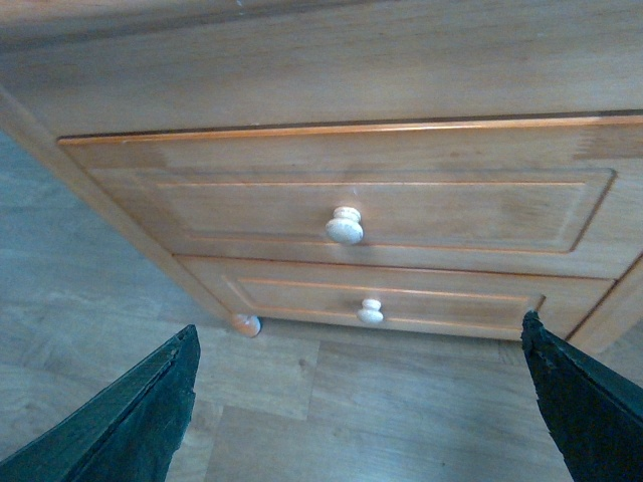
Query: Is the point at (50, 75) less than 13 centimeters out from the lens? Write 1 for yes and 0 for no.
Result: 0
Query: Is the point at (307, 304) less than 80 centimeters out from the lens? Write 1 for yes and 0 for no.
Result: 1
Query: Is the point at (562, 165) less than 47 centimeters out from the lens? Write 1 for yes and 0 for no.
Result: 1
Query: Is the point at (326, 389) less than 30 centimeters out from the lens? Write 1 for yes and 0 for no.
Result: 0
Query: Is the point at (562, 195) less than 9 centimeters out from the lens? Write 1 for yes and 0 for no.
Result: 0
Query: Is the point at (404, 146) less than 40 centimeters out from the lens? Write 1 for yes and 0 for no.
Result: 1
